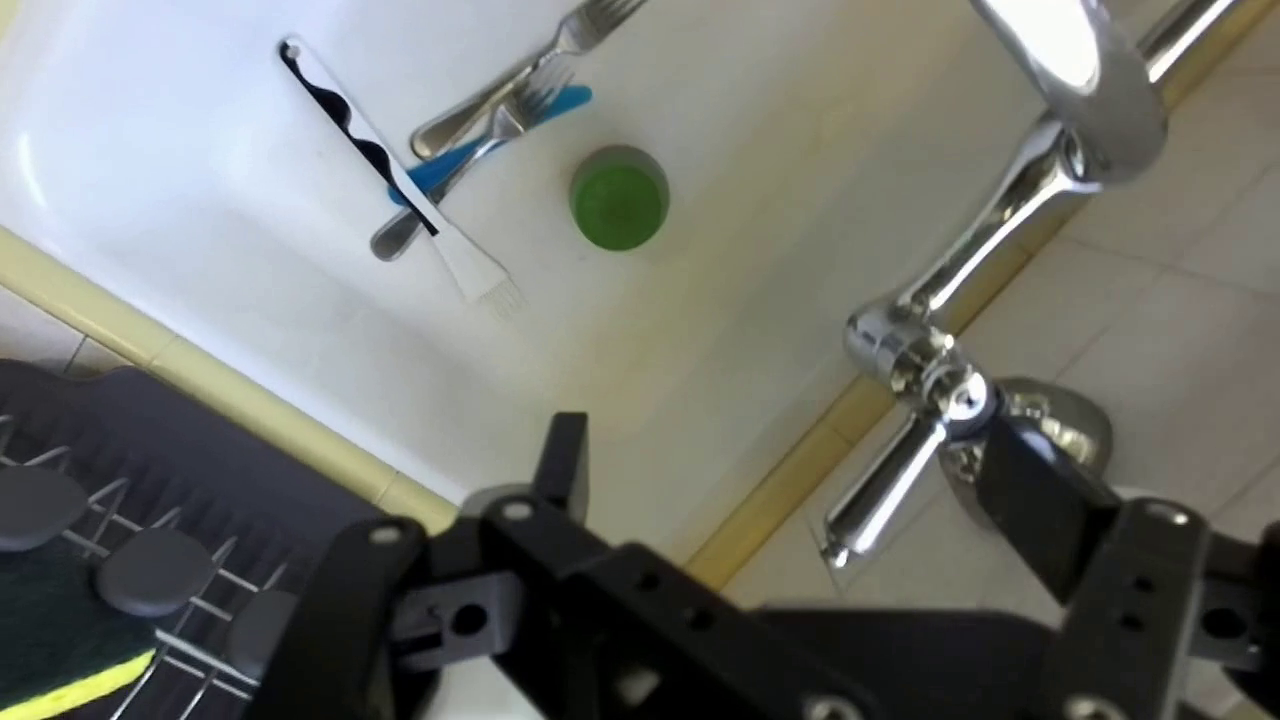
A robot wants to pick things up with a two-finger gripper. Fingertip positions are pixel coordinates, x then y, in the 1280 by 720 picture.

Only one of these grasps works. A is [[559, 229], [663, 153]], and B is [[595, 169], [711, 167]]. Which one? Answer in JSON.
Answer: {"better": "A", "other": "finger_hits_object"}

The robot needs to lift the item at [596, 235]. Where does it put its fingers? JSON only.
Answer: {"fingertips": [[559, 203], [674, 202]]}

